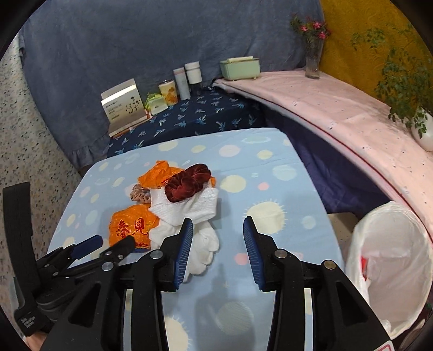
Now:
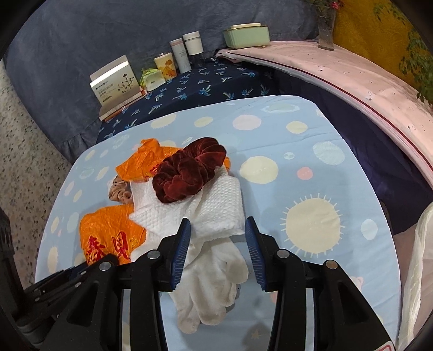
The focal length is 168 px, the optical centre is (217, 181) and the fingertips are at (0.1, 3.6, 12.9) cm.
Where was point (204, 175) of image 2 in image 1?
[196, 186]
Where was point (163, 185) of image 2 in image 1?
[171, 191]
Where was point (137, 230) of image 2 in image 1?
[152, 218]
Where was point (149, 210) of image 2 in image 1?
[161, 206]
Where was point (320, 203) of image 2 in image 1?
[271, 204]
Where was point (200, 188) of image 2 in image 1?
[193, 194]
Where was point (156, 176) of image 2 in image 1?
[167, 185]
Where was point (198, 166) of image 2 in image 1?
[193, 181]
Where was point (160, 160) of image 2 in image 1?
[169, 176]
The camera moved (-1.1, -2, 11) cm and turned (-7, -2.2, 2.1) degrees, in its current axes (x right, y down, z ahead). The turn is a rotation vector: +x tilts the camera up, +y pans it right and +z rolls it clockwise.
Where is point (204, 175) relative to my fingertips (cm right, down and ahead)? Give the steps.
Match in image 1: (196, 186)
Lens distortion: small
Corrected for the turn = (196, 186) rotated by (7, 2.2, -2.1) degrees = (202, 166)
Shift in y = 166 − 175 = -9 px, too small to triangulate
Estimated depth ≈ 14.7 cm
Right of the camera = (x − centre x) × depth ÷ focal length = (204 − 217) × 14.7 ÷ 168 = -1.1 cm
Down from the camera = (y − centre y) × depth ÷ focal length = (175 − 181) × 14.7 ÷ 168 = -0.5 cm
Offset = (right, down, depth) − fingertips = (-1.1, -0.5, 14.7) − (0.1, 3.6, 12.9) = (-1.2, -4.1, 1.8) cm
Between the fingers? no
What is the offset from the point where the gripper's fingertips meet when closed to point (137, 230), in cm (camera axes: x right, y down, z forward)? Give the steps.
Match in image 1: (152, 218)
Lens distortion: large, but it has little effect on this depth
Corrected for the turn = (152, 218) rotated by (7, 2.2, -2.1) degrees = (161, 199)
Shift in y = 199 − 230 = -31 px
Pixels from centre = 199 − 181 = 18 px
Depth = (focal length × move down − pixels from centre × move ahead) ÷ shift = (168 × (-2) − 18 × 11) ÷ (-31) = (-336 − 198) ÷ (-31) = -534 ÷ (-31) = 17.2 cm
Right of the camera ≈ -9.2 cm
Down from the camera ≈ 5.7 cm
Offset = (right, down, depth) − fingertips = (-9.2, 5.7, 17.2) − (0.1, 3.6, 12.9) = (-9.3, 2.1, 4.3) cm
Between the fingers? no
